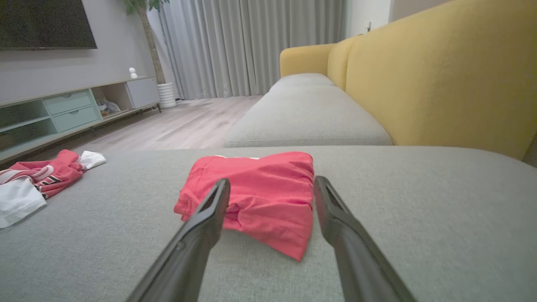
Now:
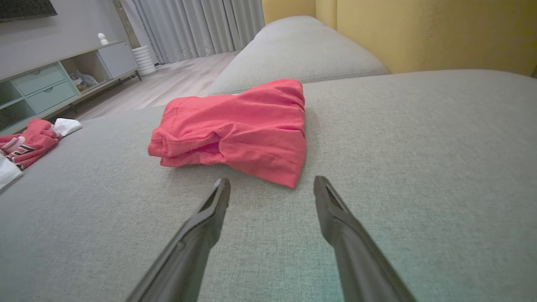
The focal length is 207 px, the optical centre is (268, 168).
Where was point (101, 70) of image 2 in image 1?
[126, 100]
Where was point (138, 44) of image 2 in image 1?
[164, 81]
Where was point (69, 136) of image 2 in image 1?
[93, 169]
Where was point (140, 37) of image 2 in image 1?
[166, 75]
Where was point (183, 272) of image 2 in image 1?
on the gripper
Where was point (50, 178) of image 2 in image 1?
[73, 213]
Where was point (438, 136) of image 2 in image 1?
[431, 221]
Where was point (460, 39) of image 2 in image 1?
[457, 119]
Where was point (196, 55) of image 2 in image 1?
[215, 95]
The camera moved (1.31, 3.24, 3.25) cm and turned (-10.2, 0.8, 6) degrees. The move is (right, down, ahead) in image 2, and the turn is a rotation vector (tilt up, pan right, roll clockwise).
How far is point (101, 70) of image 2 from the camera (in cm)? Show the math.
Match in image 1: (126, 100)
Lens distortion: small
Without the rotation = (126, 100) rotated by (10.2, -0.8, -6) degrees = (102, 73)
Shift in y = 73 - 70 = 3 px, too small to triangulate
Estimated depth: about 225.5 cm
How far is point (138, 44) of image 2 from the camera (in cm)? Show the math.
Match in image 1: (164, 81)
Lens distortion: small
Without the rotation = (164, 81) rotated by (10.2, -0.8, -6) degrees = (139, 46)
Shift in y = 46 - 44 = 2 px, too small to triangulate
Estimated depth: about 290.0 cm
